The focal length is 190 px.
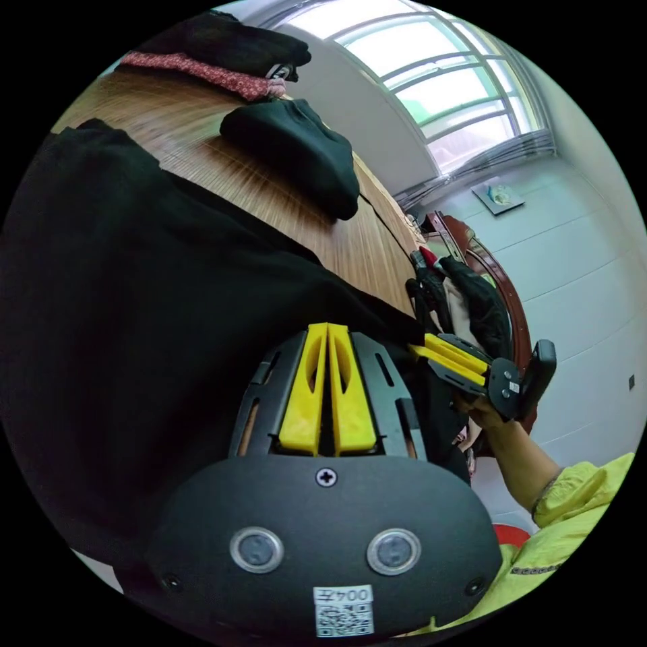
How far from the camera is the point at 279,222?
21.2 cm

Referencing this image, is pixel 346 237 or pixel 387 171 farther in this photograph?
pixel 387 171

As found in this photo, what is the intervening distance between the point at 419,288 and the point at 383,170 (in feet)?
6.924

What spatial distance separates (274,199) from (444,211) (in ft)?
9.053

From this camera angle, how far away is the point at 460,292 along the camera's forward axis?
706mm

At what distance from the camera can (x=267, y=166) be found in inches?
8.74

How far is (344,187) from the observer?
0.892 feet

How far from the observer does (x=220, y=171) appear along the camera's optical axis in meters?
0.156

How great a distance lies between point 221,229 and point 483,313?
2.959 feet

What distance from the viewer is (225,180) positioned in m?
0.160

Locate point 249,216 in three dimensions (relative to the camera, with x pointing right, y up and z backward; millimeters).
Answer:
(-73, 109, -156)

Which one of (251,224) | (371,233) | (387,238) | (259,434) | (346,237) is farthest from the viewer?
(387,238)

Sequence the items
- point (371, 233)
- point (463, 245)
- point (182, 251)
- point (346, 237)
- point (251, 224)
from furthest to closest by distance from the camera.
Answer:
point (463, 245)
point (371, 233)
point (346, 237)
point (251, 224)
point (182, 251)

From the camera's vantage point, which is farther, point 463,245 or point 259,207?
point 463,245

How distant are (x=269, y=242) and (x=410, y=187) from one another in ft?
9.103

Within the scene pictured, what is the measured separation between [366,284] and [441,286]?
57.3 centimetres

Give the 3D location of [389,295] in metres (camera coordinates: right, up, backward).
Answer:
(0.157, 0.083, -0.443)

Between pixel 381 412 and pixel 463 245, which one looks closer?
pixel 381 412

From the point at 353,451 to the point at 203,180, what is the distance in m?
0.255

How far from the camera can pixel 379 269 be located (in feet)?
1.435

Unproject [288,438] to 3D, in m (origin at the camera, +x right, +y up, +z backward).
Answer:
(-0.013, -0.039, -0.061)

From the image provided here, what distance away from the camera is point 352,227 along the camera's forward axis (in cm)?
39.7

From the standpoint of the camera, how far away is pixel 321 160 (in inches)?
9.03
